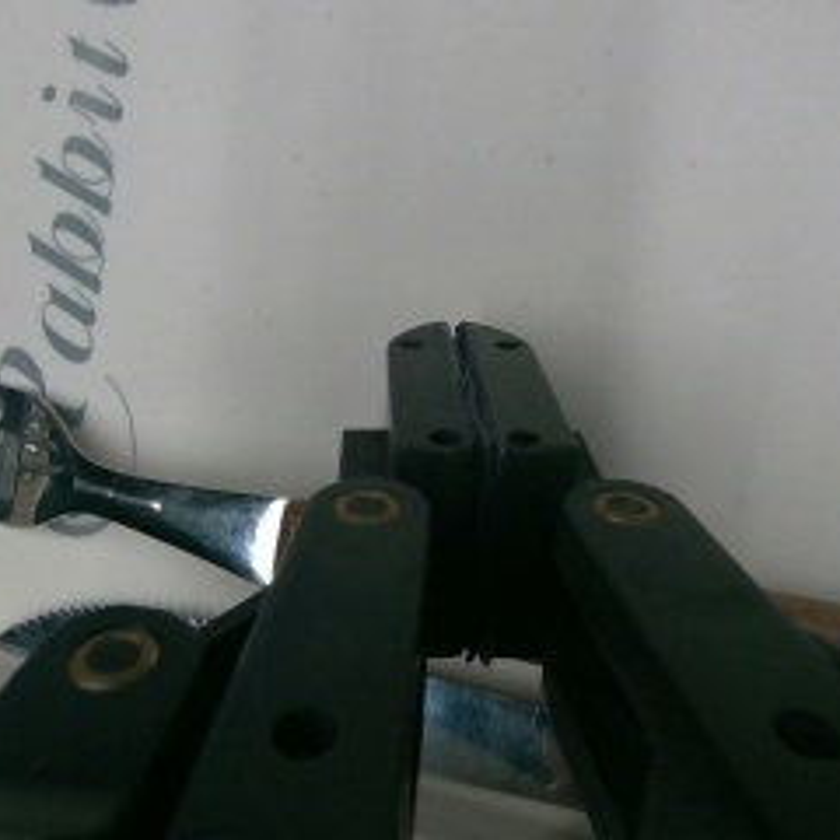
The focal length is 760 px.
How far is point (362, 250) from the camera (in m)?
0.115
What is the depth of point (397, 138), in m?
0.114
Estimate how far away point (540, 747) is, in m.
0.102
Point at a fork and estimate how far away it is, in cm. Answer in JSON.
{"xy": [43, 481], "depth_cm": 13.2}
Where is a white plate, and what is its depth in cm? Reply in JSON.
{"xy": [785, 208], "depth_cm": 9.7}
